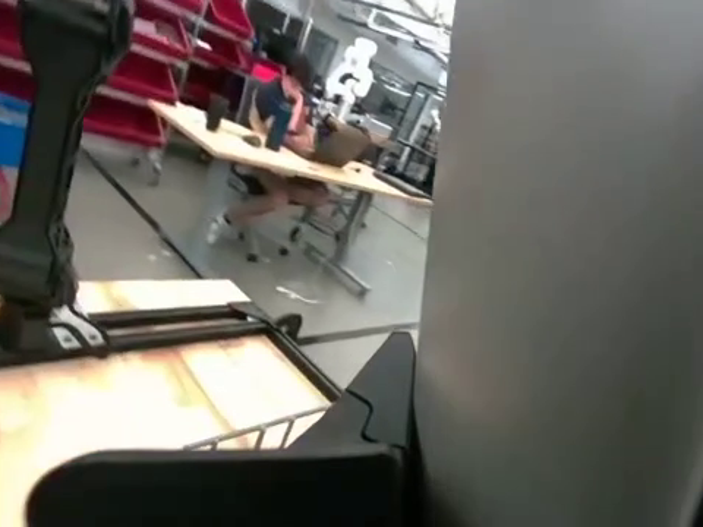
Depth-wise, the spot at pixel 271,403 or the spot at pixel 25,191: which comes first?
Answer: spot at pixel 25,191
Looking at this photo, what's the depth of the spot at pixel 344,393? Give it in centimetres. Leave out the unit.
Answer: 7
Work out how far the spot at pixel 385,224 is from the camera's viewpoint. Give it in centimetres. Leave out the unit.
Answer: 520
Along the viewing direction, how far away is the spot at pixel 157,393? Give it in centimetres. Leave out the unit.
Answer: 61
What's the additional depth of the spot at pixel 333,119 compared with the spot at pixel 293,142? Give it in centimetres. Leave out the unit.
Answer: 49
